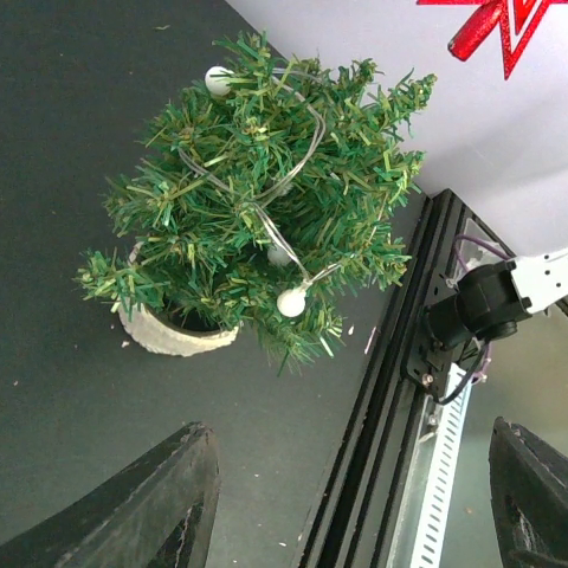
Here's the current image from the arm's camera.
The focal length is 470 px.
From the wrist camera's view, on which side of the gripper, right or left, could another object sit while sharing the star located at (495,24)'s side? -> right
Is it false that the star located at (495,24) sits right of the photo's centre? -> no
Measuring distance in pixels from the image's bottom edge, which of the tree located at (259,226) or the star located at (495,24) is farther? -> the star
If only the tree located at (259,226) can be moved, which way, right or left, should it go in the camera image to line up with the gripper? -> right
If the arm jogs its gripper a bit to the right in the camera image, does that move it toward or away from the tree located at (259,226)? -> away from
